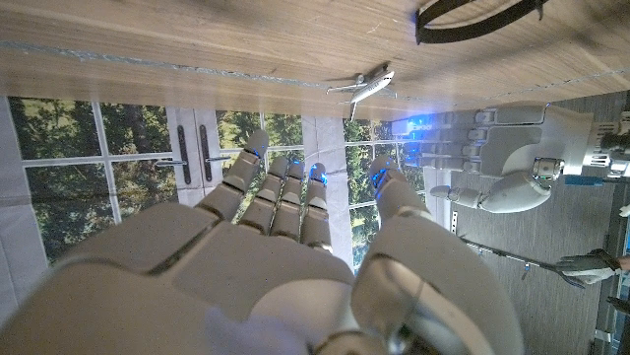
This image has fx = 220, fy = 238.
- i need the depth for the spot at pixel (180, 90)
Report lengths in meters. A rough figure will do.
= 0.37
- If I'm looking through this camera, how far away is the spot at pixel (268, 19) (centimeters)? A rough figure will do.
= 19
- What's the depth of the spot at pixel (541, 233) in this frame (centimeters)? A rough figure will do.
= 150
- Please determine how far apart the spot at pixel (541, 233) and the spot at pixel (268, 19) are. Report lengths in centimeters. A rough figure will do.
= 209
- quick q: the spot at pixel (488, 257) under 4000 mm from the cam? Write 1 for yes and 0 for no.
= 1
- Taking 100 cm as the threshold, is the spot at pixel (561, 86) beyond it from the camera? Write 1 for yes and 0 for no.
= 0
